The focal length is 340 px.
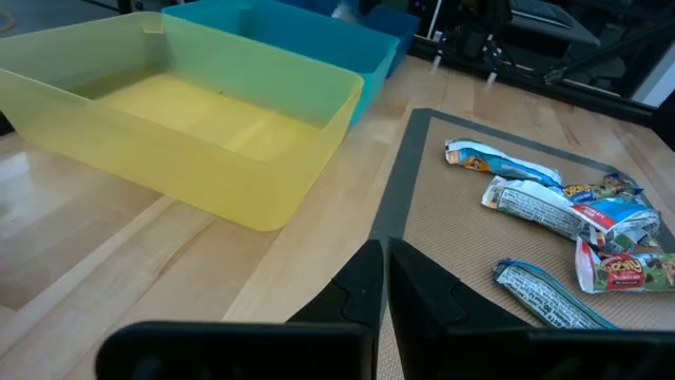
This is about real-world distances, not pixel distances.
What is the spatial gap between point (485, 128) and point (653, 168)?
247 millimetres

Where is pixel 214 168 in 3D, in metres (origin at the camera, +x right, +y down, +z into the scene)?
(-0.078, -0.016, 0.211)

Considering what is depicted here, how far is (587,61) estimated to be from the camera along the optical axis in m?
0.603

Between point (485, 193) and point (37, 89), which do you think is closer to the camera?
point (37, 89)

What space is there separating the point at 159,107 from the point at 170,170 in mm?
153

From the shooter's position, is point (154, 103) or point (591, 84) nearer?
point (154, 103)

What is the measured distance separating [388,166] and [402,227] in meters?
0.086

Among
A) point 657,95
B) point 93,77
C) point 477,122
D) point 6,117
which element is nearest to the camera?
point 6,117

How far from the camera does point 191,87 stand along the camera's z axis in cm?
38.6

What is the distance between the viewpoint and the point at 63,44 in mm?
296

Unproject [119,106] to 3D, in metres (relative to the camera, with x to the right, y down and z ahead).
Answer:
(-0.216, -0.086, 0.330)

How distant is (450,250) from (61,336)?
0.243 meters

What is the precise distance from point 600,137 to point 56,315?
66.8 cm

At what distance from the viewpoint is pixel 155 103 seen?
0.345m

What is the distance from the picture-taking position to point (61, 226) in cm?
21.4

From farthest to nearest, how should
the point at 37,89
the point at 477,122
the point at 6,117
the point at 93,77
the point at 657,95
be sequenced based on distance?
the point at 657,95 > the point at 477,122 > the point at 93,77 > the point at 6,117 > the point at 37,89

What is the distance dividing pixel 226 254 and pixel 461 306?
18.6 cm

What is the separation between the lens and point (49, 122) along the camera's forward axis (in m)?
0.236

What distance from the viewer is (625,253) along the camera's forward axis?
261mm

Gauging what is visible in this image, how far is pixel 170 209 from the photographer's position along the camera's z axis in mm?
242

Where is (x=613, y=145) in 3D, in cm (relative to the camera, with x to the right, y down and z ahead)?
(41.4, -7.4, 51.2)

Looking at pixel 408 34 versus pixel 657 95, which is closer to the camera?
pixel 408 34

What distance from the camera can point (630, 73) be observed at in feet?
2.067
